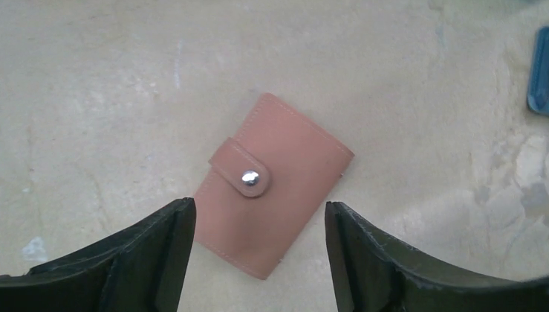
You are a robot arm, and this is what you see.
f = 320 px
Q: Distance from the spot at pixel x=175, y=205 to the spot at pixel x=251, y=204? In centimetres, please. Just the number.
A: 8.3
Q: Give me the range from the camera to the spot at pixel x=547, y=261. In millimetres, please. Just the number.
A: 251
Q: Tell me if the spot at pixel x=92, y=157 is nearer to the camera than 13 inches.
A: yes
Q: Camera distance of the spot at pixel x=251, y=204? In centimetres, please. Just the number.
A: 20.6
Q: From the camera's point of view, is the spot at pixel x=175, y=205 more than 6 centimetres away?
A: yes
